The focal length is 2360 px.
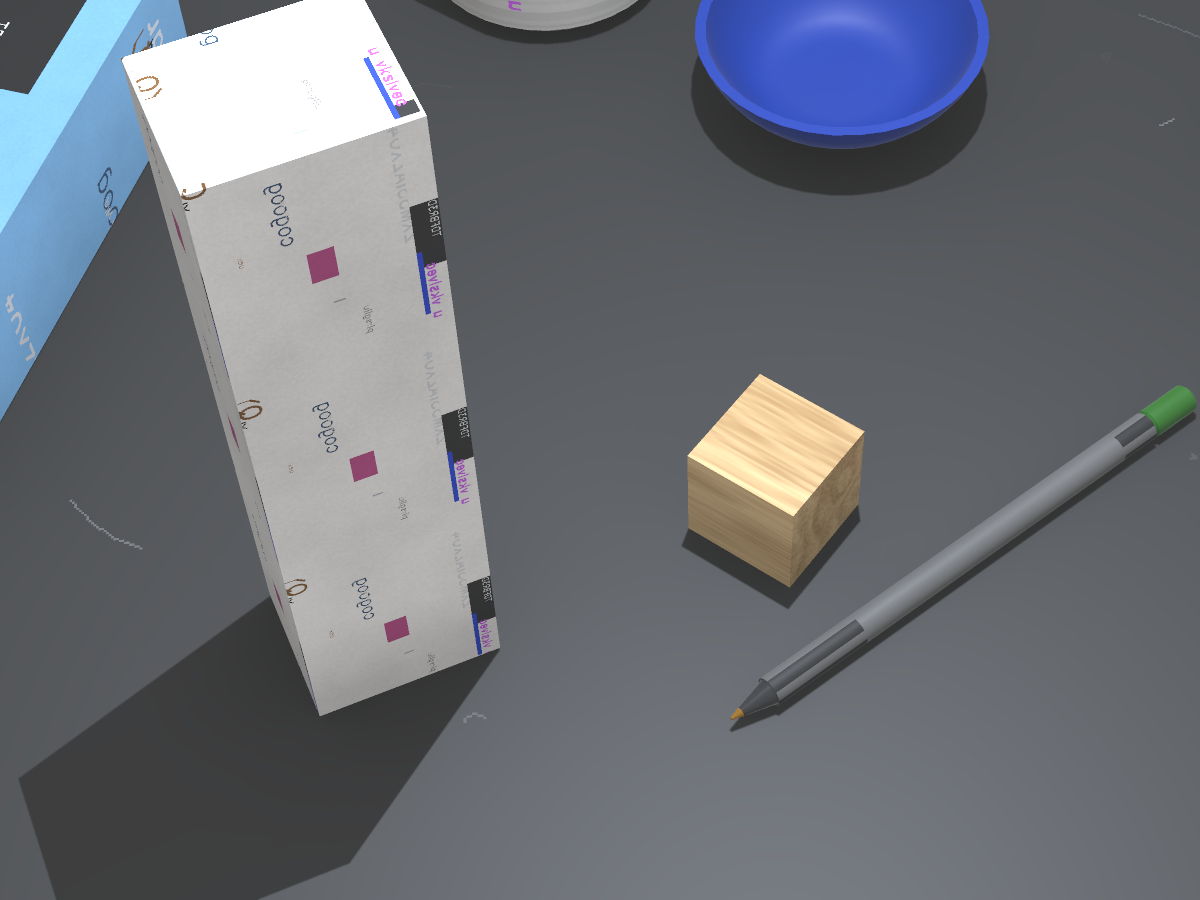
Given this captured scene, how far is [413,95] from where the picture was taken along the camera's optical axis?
423mm

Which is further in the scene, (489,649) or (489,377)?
(489,377)

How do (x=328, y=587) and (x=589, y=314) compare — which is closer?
(x=328, y=587)

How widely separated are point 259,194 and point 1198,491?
274 mm

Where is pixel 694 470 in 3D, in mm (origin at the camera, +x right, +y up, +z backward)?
(23, -5, -564)

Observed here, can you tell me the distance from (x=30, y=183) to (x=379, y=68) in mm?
202

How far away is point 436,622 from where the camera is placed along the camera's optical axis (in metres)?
0.547

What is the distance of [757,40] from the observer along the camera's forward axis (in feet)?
2.220

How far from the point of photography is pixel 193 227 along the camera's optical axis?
0.418 meters

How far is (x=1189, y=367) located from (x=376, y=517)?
0.749 ft

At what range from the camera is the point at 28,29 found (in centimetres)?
63.3

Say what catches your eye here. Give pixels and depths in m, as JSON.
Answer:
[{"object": "box", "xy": [327, 334], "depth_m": 0.455}, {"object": "pen", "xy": [967, 552], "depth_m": 0.569}]

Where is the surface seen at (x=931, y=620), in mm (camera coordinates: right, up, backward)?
(80, -41, -567)

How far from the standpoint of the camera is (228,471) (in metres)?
0.601

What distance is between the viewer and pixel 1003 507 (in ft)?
1.898

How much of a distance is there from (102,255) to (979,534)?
9.91 inches

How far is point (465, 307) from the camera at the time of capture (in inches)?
24.84
